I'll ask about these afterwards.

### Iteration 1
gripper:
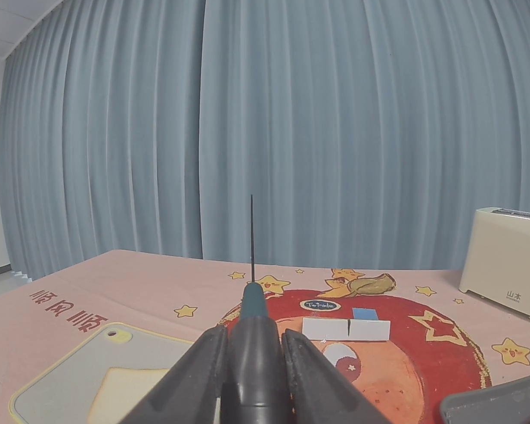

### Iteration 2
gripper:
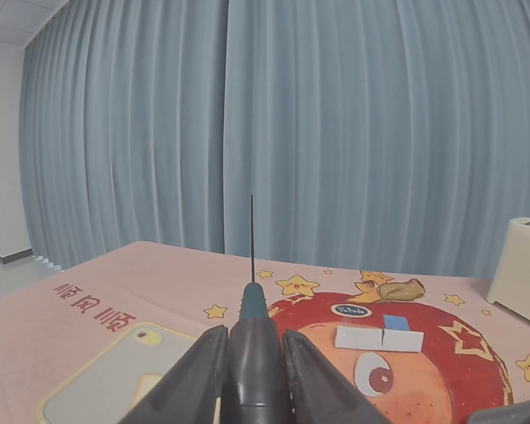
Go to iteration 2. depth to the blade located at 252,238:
41.9 inches
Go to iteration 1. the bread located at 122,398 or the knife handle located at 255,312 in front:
the knife handle
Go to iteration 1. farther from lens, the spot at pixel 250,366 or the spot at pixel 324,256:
the spot at pixel 324,256
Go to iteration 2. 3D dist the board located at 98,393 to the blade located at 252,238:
36.1 inches
